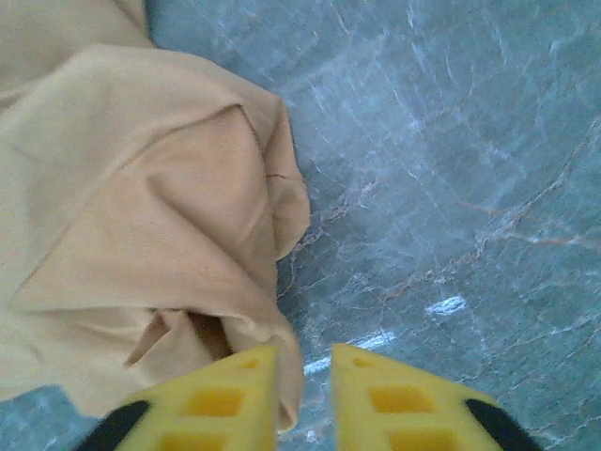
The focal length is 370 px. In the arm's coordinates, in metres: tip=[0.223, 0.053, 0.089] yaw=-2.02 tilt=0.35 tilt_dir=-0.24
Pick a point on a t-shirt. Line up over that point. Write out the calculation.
T-shirt: pixel (160, 216)
Spot straight below the gripper: (318, 277)
Offset right in the image ~ -0.055 m
Offset up in the image ~ 0.033 m
Image right, in the arm's axes = (cos(yaw), sin(yaw)) = (cos(-2.02), sin(-2.02)) = (-0.434, -0.901)
Image up, in the arm's axes = (-sin(yaw), cos(yaw)) = (0.901, -0.434)
Move = offset right * image right + offset up * image up = -0.055 * (-0.434, -0.901) + 0.033 * (0.901, -0.434) = (0.054, 0.035) m
New position = tip + move = (0.223, 0.053) + (0.054, 0.035) = (0.277, 0.088) m
Length of the move = sqrt(0.054**2 + 0.035**2) = 0.064 m
Already lined up (within 0.02 m)? 0.064 >= 0.02, so no
